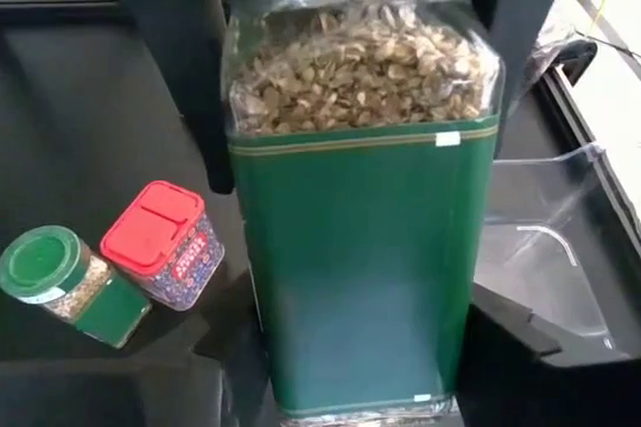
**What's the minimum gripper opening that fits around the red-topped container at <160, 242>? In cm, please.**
Approximately 8.6 cm.

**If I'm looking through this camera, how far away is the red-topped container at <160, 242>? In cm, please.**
Approximately 25.8 cm.

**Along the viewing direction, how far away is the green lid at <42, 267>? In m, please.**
Approximately 0.221 m.

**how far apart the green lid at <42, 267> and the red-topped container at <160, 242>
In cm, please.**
Approximately 6.7 cm.

